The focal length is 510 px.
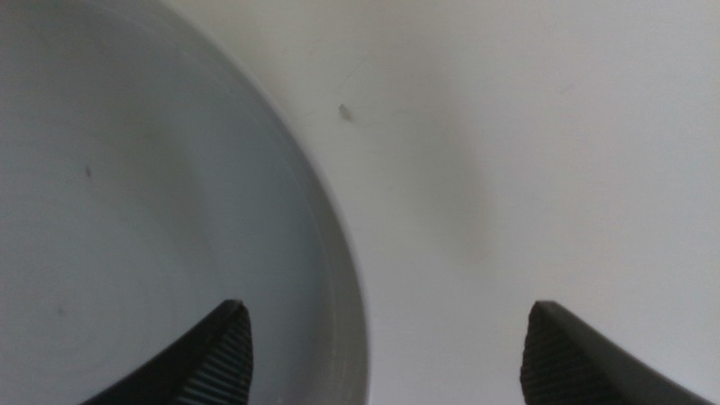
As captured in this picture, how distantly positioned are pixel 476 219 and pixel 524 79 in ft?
0.121

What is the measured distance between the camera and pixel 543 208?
0.429ft

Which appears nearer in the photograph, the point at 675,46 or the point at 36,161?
the point at 675,46

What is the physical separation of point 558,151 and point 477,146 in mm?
20

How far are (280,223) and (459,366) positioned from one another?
0.066 metres

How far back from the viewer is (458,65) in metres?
0.123

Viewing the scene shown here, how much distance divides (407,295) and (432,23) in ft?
0.236

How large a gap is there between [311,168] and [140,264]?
0.059 metres

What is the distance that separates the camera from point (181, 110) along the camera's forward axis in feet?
0.431

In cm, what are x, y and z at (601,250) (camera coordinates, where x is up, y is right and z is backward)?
(-1.3, 6.2, -13.2)

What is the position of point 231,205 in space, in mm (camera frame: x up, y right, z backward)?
(-1, -35, -137)

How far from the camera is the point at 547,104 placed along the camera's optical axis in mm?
123

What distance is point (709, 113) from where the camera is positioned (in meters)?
0.120

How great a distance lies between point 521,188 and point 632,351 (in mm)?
56

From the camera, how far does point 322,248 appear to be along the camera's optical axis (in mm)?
140

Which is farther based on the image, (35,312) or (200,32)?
(35,312)

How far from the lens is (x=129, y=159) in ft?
0.451

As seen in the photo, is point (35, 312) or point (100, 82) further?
point (35, 312)

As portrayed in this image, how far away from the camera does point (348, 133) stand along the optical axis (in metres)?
0.130

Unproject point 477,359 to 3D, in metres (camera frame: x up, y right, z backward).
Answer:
(-0.045, 0.033, -0.146)

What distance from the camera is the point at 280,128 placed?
13.1 cm
